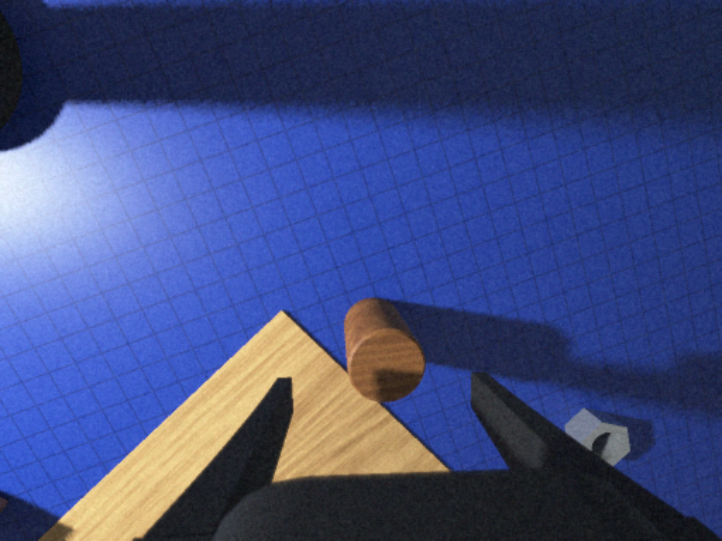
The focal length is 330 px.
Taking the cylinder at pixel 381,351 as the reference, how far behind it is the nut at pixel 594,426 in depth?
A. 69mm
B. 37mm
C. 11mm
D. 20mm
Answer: A
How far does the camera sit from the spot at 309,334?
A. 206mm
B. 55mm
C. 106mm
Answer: A
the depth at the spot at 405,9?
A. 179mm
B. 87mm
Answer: A
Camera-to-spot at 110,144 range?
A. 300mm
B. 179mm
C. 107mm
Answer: B
